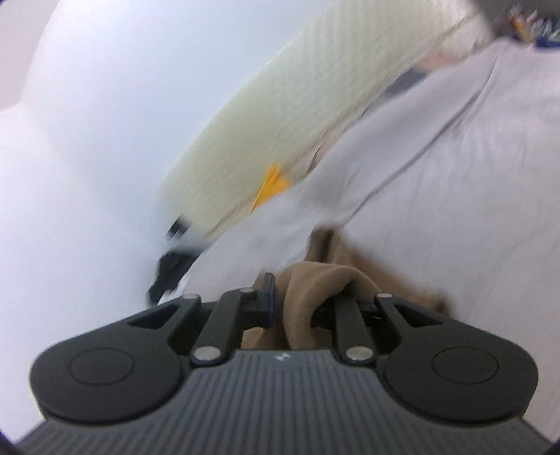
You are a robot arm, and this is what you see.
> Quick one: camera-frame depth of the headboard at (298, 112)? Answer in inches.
38.1
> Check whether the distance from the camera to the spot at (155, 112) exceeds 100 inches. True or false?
False
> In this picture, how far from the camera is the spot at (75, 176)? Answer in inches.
49.0
